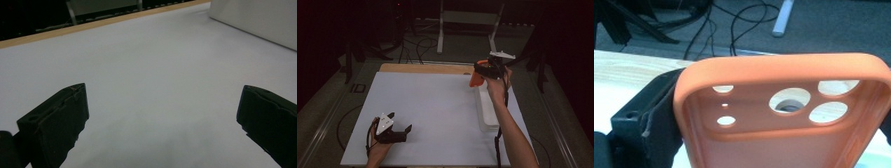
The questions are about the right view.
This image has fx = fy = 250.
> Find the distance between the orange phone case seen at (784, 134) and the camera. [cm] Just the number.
9.3
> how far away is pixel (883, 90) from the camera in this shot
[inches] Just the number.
3.0
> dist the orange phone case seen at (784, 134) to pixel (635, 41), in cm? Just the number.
167.3
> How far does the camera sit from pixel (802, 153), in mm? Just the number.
103
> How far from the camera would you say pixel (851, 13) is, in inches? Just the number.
60.3
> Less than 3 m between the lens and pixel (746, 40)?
Yes.
